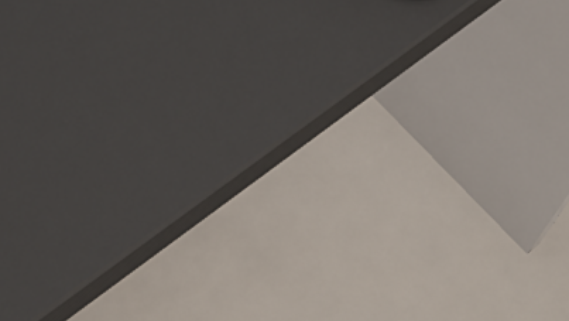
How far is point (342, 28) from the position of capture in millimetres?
744

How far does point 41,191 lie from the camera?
68.1 centimetres

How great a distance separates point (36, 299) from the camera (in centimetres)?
65.6

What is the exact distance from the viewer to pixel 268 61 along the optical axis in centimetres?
72.9

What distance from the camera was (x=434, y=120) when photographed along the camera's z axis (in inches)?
65.31
